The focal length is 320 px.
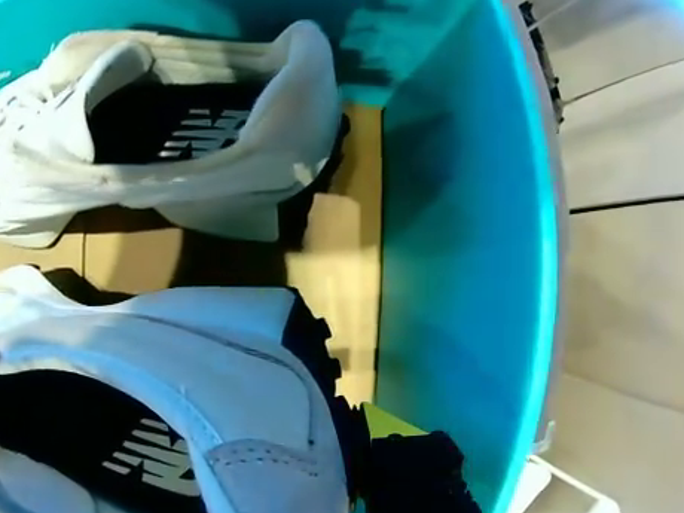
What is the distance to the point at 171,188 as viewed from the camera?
10.6 centimetres

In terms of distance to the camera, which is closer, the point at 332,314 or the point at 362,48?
the point at 362,48

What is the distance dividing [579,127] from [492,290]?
1600 mm

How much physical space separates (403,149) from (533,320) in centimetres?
13.5

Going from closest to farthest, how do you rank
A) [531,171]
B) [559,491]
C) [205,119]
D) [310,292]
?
[531,171]
[205,119]
[310,292]
[559,491]

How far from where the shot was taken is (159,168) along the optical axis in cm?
9.6

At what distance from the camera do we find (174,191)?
0.360ft

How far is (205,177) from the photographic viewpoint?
105 mm

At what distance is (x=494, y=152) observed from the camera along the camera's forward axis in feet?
0.36

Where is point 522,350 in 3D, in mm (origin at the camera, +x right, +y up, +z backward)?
(62, -31, -92)

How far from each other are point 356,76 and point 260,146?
0.12m

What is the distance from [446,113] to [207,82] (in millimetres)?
125

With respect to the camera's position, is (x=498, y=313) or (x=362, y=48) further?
(x=362, y=48)

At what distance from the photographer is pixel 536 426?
8.5 centimetres

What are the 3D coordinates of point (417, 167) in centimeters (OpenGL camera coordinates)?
(4.3, 5.2, -17.3)

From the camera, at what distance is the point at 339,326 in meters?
0.21

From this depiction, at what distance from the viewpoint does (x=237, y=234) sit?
187mm

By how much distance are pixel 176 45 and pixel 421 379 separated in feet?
0.67

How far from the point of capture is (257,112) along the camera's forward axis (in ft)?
0.29

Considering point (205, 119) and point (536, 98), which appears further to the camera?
point (205, 119)

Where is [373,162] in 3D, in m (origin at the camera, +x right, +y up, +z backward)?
(0.023, 0.067, -0.218)

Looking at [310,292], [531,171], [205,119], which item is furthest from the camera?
[310,292]

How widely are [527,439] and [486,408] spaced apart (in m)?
0.02
